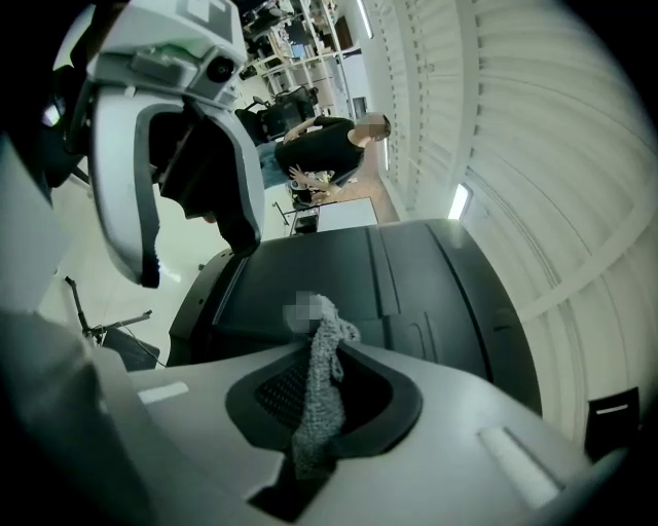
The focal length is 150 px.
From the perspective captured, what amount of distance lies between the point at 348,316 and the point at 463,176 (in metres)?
2.405

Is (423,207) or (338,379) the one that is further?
(423,207)

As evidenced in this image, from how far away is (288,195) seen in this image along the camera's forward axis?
3.403 meters

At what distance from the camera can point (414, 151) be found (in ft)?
8.328

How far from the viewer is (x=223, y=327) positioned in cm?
25.9

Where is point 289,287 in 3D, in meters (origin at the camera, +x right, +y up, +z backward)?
(-0.078, -0.048, -0.293)

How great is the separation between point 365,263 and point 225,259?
35.0cm

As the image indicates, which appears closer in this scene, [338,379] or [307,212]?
[338,379]

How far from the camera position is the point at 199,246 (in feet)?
4.104

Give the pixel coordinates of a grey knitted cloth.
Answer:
[322, 395]

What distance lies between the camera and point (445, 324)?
7.17 inches

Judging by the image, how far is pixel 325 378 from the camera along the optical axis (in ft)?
0.242

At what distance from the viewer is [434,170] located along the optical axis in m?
2.153

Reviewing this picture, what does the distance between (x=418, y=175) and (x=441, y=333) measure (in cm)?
368.7

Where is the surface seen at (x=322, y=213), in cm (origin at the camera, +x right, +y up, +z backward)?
(-12.9, 84.6, -258.1)

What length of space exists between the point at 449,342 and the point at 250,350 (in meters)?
0.298

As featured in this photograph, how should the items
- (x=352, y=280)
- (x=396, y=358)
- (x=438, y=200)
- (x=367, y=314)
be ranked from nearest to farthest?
(x=396, y=358)
(x=367, y=314)
(x=352, y=280)
(x=438, y=200)

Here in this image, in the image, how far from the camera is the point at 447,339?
16.8cm
